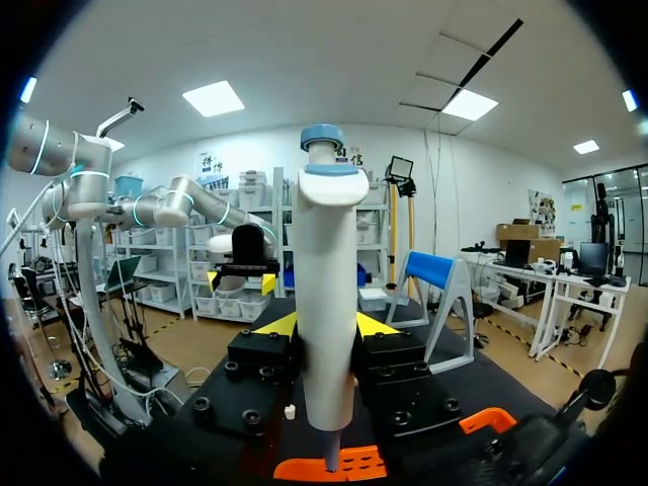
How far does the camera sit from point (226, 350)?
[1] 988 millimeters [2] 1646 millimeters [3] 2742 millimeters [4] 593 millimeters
2
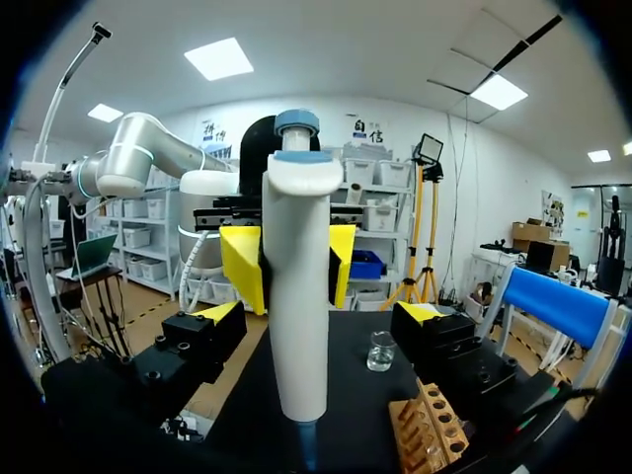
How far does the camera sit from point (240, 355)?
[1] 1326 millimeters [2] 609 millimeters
1
